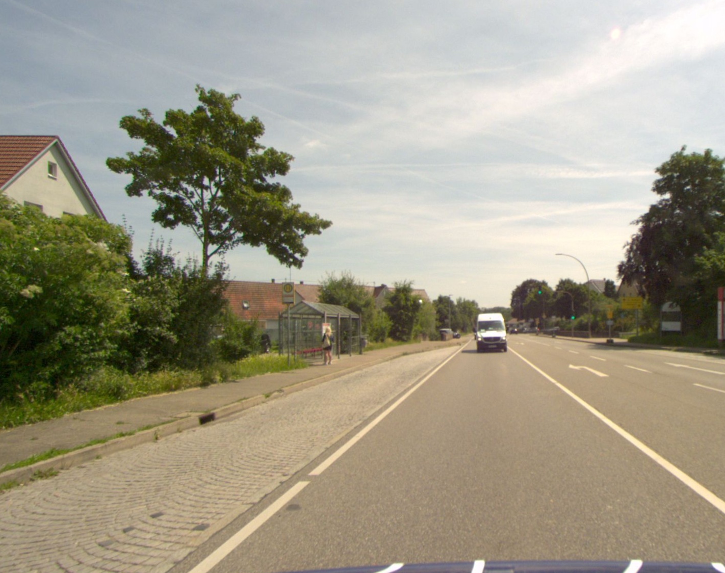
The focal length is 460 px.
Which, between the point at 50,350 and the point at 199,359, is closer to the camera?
the point at 50,350

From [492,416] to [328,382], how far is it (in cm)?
792

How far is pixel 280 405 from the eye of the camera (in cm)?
1163

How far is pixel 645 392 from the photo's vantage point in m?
9.90

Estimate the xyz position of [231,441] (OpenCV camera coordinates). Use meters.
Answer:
(-1.98, 2.52, 8.02)

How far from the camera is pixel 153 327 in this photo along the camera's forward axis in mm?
12274

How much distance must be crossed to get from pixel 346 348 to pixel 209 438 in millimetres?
19181

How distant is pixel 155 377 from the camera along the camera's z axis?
12386 millimetres

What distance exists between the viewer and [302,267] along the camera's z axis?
1587cm

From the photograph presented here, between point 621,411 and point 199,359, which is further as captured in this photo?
point 199,359

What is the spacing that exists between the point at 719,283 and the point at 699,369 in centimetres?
1363

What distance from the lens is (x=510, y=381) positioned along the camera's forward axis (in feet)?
45.0

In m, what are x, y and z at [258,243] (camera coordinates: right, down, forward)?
(-2.83, -1.20, 15.34)

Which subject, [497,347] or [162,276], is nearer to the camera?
[162,276]

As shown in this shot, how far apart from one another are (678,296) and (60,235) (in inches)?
1278

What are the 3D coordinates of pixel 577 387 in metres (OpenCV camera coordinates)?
(5.85, 2.72, 11.45)

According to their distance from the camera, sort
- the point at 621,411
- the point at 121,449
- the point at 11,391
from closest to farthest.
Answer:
the point at 121,449, the point at 621,411, the point at 11,391

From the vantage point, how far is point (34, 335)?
344 inches

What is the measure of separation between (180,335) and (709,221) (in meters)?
33.1

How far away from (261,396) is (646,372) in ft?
40.0

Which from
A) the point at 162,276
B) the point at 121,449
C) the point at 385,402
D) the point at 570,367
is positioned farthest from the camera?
the point at 570,367

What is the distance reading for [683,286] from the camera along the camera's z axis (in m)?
27.5

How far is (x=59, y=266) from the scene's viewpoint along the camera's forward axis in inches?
352
